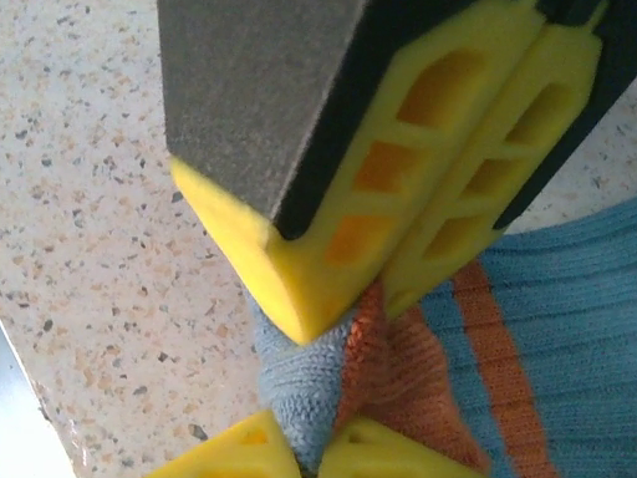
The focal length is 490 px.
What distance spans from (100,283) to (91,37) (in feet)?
0.349

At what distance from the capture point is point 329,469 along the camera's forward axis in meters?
0.067

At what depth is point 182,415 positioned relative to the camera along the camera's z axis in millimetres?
124

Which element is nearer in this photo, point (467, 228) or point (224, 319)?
point (467, 228)

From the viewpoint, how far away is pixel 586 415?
0.386 feet

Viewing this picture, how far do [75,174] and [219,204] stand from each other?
11.4cm

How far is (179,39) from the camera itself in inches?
2.83

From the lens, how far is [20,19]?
0.636 ft

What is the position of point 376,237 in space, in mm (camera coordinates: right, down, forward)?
(8, 0, 71)

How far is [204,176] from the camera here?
0.071 metres

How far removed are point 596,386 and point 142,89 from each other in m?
0.171

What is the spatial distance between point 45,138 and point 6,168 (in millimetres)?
16

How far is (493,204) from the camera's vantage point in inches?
3.21

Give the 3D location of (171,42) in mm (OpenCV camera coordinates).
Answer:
(-22, -30, 74)

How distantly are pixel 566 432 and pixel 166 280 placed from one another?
0.371 ft

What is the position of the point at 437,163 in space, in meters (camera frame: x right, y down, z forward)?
(0.015, -0.010, 0.064)

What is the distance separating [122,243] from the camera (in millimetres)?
147

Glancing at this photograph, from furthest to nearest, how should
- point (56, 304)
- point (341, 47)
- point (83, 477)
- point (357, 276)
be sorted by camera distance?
point (56, 304)
point (83, 477)
point (357, 276)
point (341, 47)

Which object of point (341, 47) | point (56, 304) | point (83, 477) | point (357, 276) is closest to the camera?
point (341, 47)

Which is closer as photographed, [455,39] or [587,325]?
[455,39]

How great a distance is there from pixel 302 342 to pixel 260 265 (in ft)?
0.068

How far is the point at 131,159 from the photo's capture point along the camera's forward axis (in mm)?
162

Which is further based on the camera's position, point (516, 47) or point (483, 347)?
point (483, 347)
